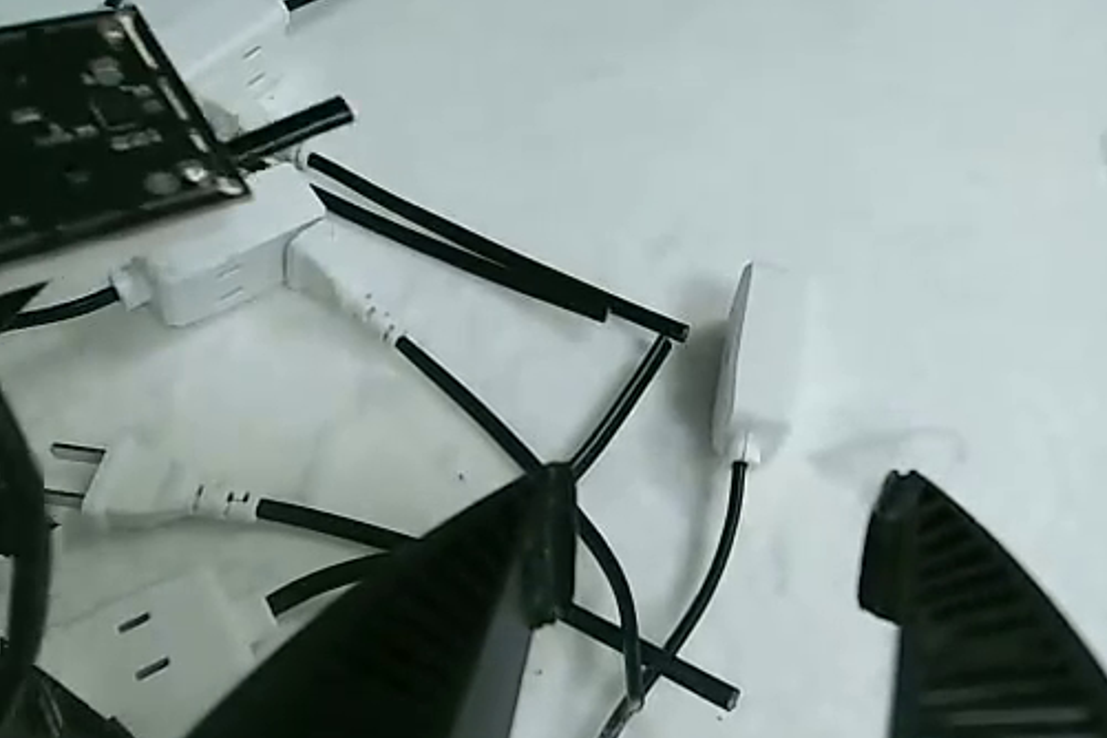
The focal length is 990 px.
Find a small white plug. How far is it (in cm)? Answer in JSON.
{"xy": [763, 359], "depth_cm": 26.0}
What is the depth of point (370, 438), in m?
0.267
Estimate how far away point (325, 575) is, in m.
0.245
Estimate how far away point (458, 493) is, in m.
0.262
